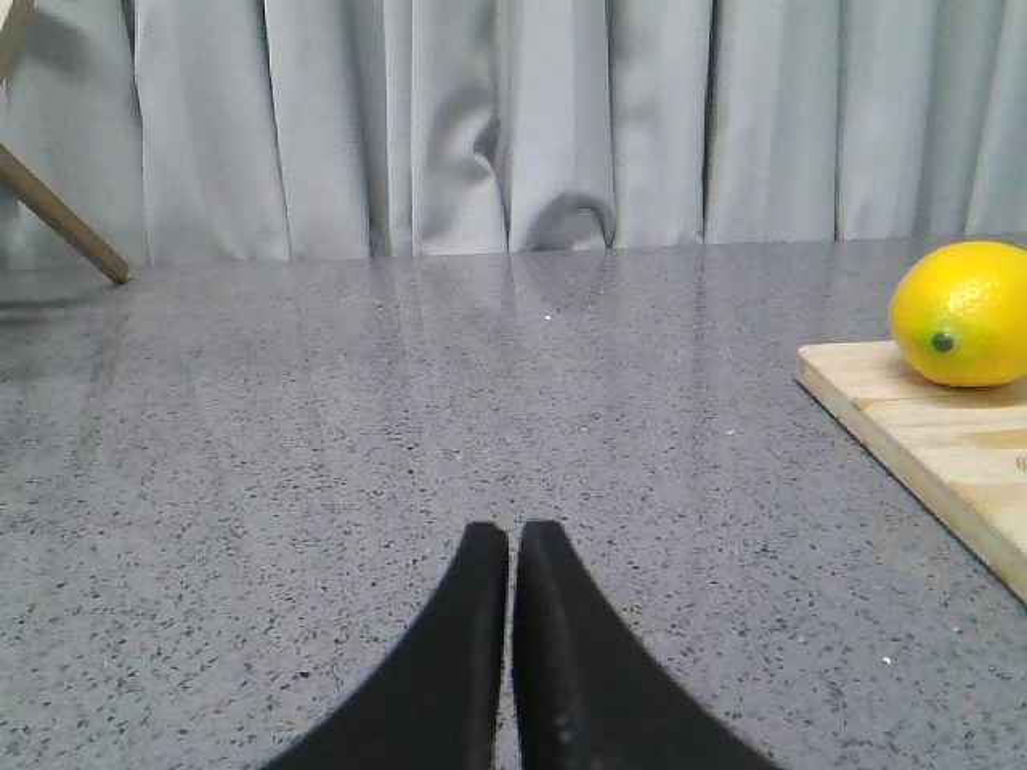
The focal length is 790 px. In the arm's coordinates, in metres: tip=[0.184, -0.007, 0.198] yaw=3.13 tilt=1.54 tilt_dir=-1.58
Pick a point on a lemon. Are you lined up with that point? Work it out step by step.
Lemon: at (962, 313)
Where the gripper would land if it went straight down: below the picture
Offset right in the picture ≈ 0.187 m
Offset up in the picture ≈ 0.210 m
Picture right, in the arm's axes = (cos(yaw), sin(yaw)) = (cos(3.13), sin(3.13)) = (-1.000, 0.012)
Picture up, in the arm's axes = (-sin(yaw), cos(yaw)) = (-0.012, -1.000)
Move = offset right × picture right + offset up × picture up = 0.187 × (-1.000, 0.012) + 0.210 × (-0.012, -1.000) = (-0.190, -0.208) m
New position = tip + move = (0.184, -0.007) + (-0.190, -0.208) = (-0.006, -0.215) m
Distance to move = √((-0.190)² + (-0.208)²) = 0.282 m
Lined up (within 0.02 m)? 0.282 ≥ 0.02, so no
